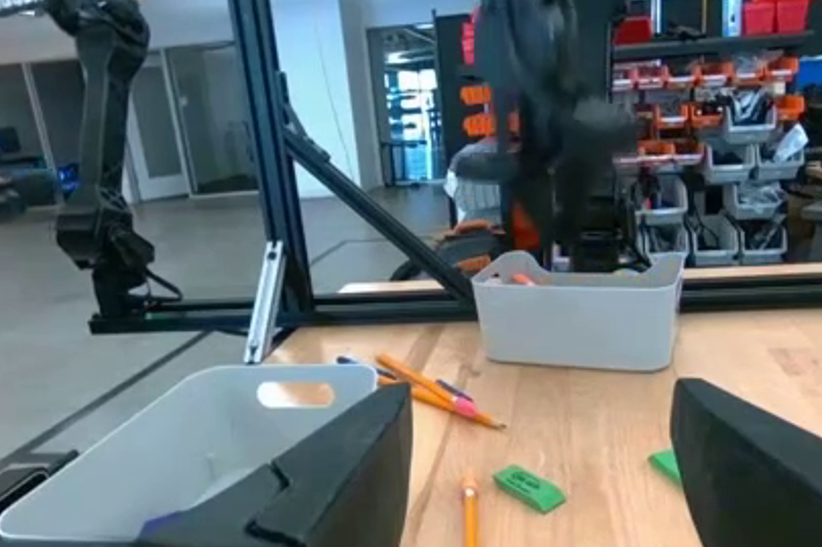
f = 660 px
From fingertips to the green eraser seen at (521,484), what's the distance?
33.7 cm
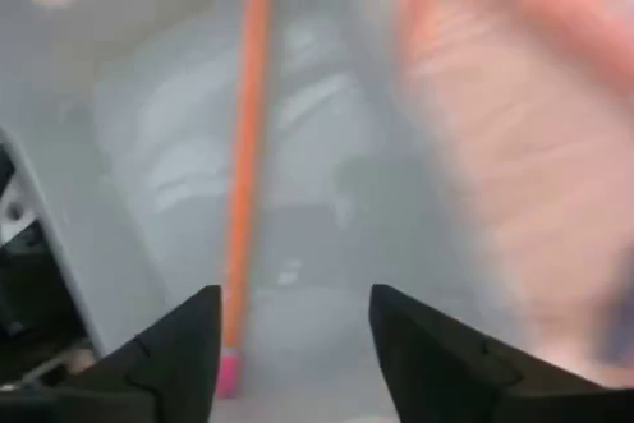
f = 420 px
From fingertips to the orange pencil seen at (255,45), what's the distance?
12.9 cm
